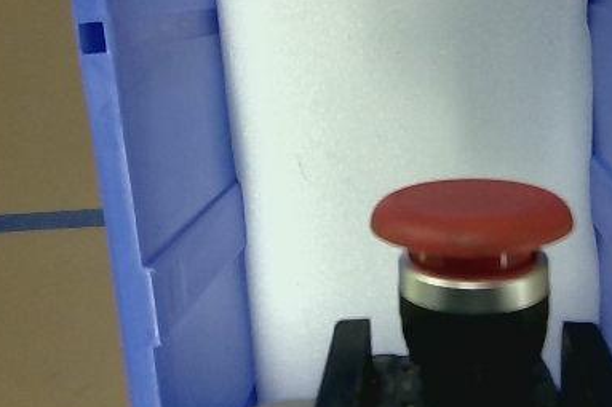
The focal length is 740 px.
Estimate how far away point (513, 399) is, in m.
0.144
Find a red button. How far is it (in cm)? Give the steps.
Position in the image: (465, 229)
Endpoints: (373, 228), (571, 228)
Apparent size = 571 - 373 = 198 px
True size ≈ 3.9 cm
Distance = focal length · true size / apparent size = 740 · 3.9 / 198 = 14.6 cm
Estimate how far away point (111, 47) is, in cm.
24.6
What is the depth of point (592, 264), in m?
0.363
